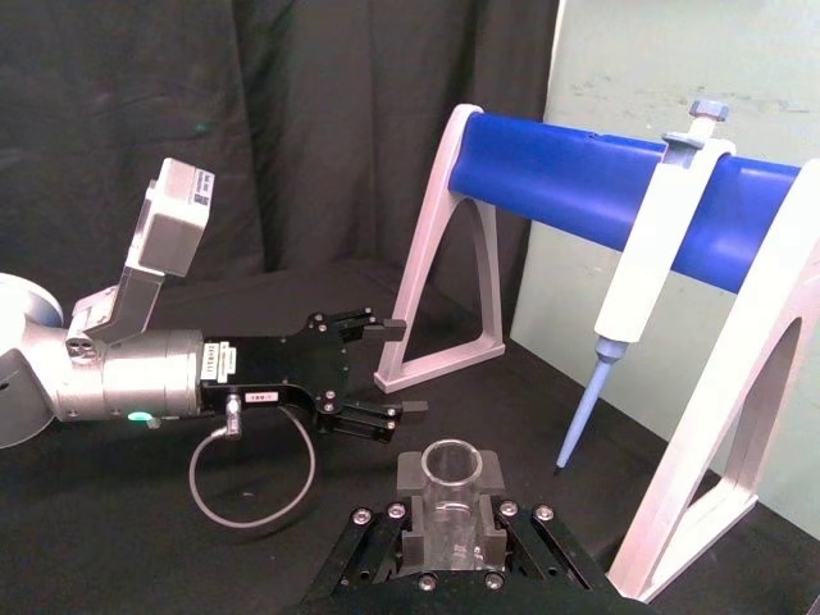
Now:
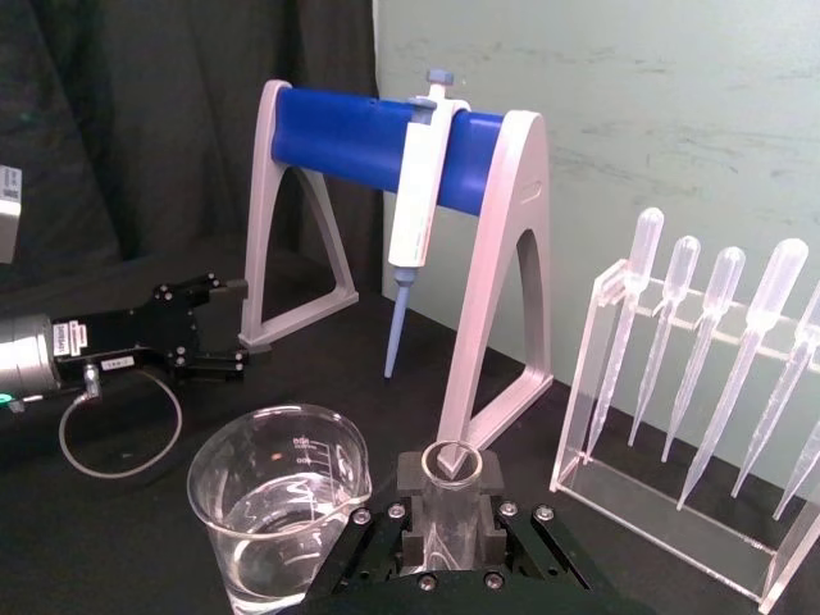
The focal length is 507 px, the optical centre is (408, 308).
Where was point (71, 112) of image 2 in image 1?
[246, 123]
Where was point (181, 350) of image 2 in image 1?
[330, 394]
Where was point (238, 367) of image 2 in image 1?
[390, 424]
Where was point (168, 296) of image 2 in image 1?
[322, 328]
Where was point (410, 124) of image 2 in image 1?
[661, 166]
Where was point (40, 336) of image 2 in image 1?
[192, 355]
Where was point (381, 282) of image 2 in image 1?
[510, 328]
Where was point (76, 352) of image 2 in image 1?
[222, 379]
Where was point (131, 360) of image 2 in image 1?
[275, 396]
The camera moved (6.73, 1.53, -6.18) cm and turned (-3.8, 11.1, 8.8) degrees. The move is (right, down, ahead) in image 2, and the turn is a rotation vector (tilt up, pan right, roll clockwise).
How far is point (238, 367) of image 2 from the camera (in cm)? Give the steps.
Match in image 1: (390, 424)
Lens distortion: small
Without the rotation = (390, 424) rotated by (3.8, -11.1, -8.8) degrees = (307, 400)
Disparity in x = 307 - 238 = 69 px
Pixels from centre = 307 - 408 = -101 px
Depth = (focal length × move right - pixels from centre × move ahead) / disparity = (507 × 6.73 - (-101) × (-6.18)) / 69 = (3412.11 - 624.18) / 69 = 2787.93 / 69 = 40.4 cm
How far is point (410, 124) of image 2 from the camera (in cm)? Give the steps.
Match in image 1: (661, 166)
Lens distortion: small
Without the rotation = (661, 166) rotated by (3.8, -11.1, -8.8) degrees = (527, 112)
Disparity in x = 527 - 410 = 117 px
Pixels from centre = 527 - 408 = 119 px
Depth = (focal length × move right - pixels from centre × move ahead) / disparity = (507 × 6.73 - 119 × (-6.18)) / 117 = (3412.11 - (-735.42)) / 117 = 4147.53 / 117 = 35.4 cm
